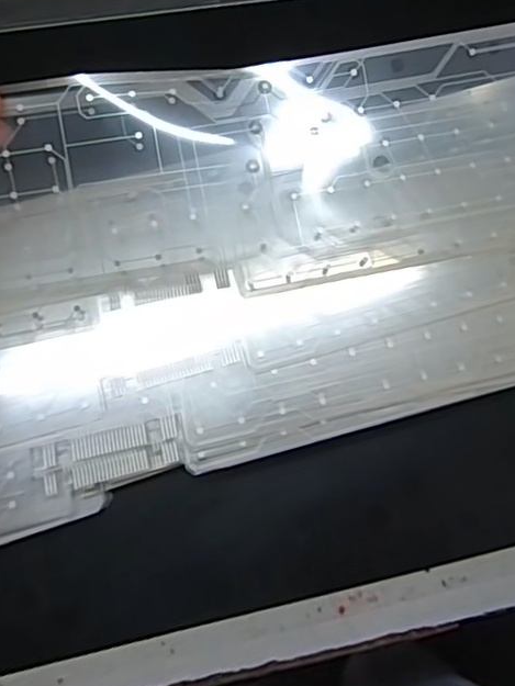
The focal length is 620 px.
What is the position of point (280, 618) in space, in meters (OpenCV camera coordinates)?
(0.011, 0.116, 0.306)

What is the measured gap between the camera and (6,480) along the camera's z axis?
28.6 centimetres

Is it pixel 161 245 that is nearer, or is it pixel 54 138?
pixel 54 138

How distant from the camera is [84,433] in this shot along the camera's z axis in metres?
0.291

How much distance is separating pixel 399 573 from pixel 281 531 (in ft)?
0.185

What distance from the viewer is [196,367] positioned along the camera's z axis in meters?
0.294

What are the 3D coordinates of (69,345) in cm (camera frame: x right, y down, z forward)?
(-8.5, -0.2, 29.5)

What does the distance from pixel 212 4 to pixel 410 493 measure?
29.5cm

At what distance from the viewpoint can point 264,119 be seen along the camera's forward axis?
0.959 feet

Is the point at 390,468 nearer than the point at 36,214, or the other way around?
the point at 36,214

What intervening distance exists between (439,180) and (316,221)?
6.6cm

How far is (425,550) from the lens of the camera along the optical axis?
1.020ft

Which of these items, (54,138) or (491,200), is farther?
(491,200)

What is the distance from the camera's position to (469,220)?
301 mm

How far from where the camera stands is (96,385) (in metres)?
0.292

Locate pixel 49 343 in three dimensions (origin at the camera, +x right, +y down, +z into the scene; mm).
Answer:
(-94, -3, 294)

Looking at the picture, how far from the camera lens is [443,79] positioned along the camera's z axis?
29.0 centimetres

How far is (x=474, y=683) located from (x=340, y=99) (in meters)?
0.418

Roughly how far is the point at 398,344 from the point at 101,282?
14.4 centimetres

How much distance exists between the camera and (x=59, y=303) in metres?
0.298

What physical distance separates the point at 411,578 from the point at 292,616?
0.183ft
